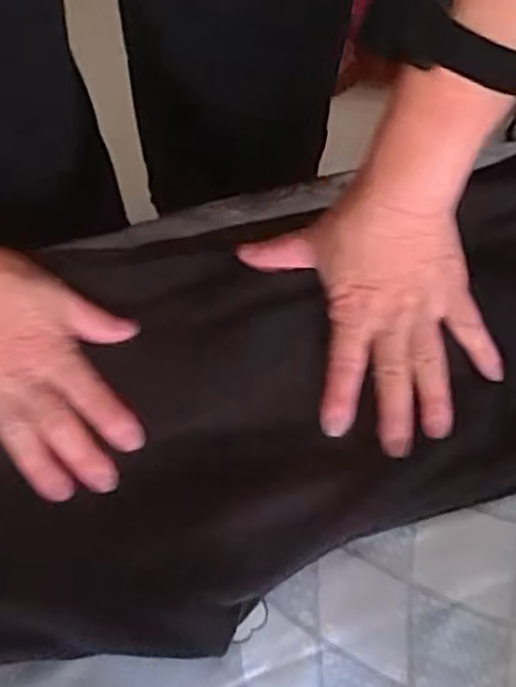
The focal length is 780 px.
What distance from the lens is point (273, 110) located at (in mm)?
565

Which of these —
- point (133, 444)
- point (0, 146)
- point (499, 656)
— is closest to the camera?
point (499, 656)

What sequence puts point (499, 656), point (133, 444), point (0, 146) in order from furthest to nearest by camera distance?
1. point (0, 146)
2. point (133, 444)
3. point (499, 656)

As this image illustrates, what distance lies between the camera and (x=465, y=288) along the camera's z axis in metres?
0.475

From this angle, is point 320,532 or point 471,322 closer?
point 320,532

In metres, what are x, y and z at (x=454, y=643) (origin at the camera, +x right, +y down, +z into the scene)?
(0.110, 0.168, 0.421)

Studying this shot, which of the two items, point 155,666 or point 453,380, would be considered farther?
point 453,380

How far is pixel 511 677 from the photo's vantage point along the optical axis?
410 mm

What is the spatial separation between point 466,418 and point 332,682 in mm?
172

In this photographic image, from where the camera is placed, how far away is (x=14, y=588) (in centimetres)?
41.5

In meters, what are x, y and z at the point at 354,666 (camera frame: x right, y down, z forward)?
(0.053, 0.178, 0.415)

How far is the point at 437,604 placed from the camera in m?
0.431

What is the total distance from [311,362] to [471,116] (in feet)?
0.548

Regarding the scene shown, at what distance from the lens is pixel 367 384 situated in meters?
0.472

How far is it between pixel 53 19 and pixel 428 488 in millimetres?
392

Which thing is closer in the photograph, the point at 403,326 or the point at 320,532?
the point at 320,532

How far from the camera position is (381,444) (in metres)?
0.461

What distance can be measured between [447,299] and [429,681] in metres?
0.221

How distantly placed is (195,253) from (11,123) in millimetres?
154

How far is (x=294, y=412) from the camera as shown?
0.471 m

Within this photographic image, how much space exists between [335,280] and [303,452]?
0.346 feet

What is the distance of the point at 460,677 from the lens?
0.413 m

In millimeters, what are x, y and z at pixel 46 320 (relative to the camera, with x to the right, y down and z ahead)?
(-126, -13, 466)
